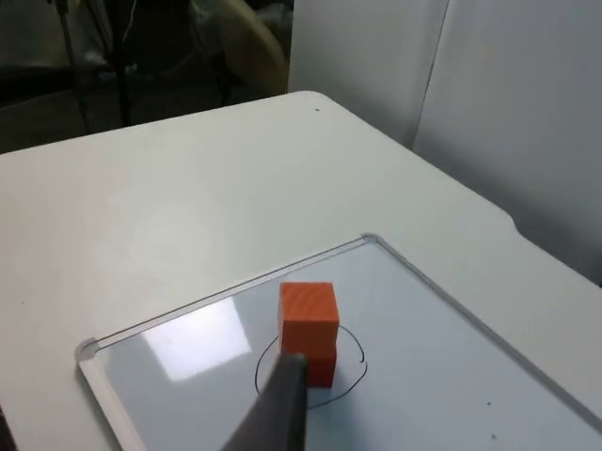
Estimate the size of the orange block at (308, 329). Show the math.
Physical size ~ 7.0 cm
Opposite edges: (308, 283), (308, 360)
Apparent size = 360 - 283 = 77 px
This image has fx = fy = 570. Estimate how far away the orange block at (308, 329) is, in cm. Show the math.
Distance from the camera = focal length * physical size / apparent size = 570 * 7.0 / 77 = 51.8 cm
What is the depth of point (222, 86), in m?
2.61
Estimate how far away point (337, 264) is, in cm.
71.0
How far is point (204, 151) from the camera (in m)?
0.90
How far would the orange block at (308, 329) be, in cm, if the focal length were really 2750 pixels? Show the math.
Distance from the camera = focal length * physical size / apparent size = 2750 * 7.0 / 77 = 250.0 cm
